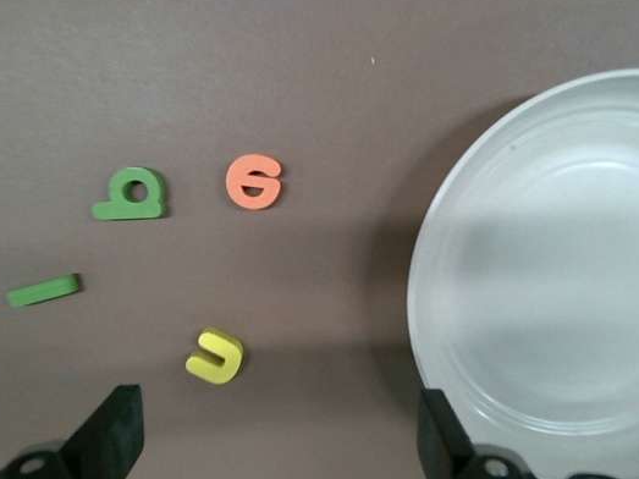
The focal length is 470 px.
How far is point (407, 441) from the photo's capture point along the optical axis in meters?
0.251

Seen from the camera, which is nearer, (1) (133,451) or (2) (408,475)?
(1) (133,451)

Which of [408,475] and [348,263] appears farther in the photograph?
[408,475]

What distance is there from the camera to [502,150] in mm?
220

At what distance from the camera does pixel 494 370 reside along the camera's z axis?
24.2 centimetres

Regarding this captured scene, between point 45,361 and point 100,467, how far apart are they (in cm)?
14.2

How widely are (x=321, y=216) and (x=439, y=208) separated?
56 mm

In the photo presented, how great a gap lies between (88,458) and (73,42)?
7.19 inches

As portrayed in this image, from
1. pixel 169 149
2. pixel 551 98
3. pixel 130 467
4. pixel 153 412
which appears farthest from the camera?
pixel 153 412

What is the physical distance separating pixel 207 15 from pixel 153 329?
153mm

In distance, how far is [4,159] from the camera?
0.220 metres

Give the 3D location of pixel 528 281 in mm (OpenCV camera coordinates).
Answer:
(104, 21, 236)

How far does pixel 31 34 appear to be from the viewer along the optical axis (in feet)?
0.692

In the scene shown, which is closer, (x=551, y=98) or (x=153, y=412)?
(x=551, y=98)

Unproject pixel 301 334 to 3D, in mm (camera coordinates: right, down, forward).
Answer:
(-9, 47, 239)

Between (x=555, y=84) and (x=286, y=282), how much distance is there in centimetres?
16.1

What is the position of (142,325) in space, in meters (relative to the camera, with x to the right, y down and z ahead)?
(-0.088, 0.043, 0.236)

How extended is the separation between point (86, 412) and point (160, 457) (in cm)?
4.5

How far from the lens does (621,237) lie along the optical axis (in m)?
0.234

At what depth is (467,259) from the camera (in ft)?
0.756

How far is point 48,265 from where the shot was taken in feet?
0.750

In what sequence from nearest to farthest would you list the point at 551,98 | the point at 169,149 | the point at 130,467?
the point at 130,467, the point at 551,98, the point at 169,149

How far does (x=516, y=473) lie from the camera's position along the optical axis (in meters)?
0.104
